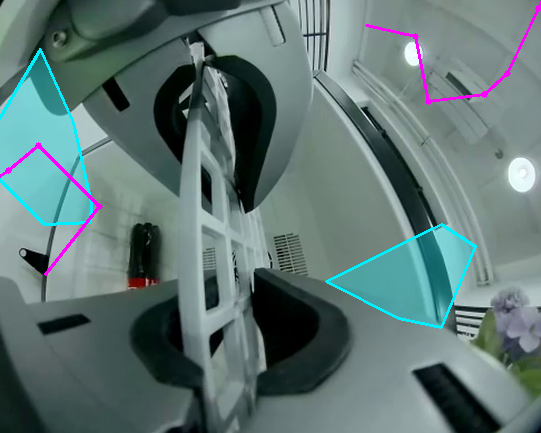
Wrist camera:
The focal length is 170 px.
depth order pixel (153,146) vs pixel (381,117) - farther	pixel (381,117)
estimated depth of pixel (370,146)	13.6 cm
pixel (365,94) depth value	347.6 cm
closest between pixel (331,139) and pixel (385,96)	pixel (331,139)
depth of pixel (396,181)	12.3 cm
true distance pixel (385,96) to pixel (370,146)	490.3 cm
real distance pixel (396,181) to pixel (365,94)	517.4 cm
